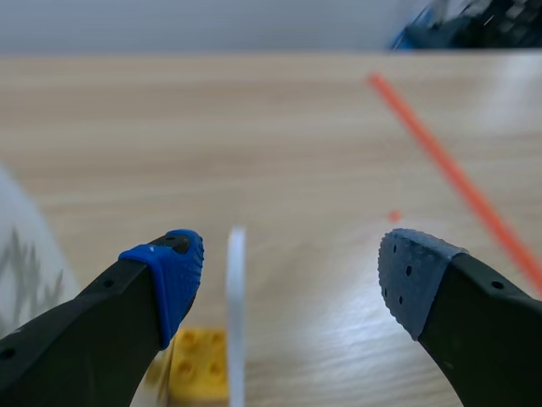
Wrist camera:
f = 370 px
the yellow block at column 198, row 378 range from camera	18.4 centimetres
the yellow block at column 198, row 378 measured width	2.8 centimetres
